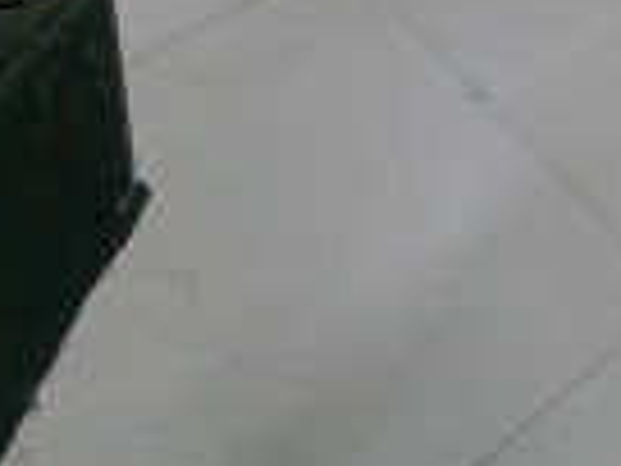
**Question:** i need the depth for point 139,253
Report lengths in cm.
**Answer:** 16.5

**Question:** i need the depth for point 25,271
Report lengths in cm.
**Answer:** 8.8

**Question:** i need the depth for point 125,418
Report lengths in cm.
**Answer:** 15.4

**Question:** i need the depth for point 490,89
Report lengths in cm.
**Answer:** 17.7

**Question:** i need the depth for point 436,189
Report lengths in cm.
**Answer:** 16.8

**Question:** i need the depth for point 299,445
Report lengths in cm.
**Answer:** 15.1

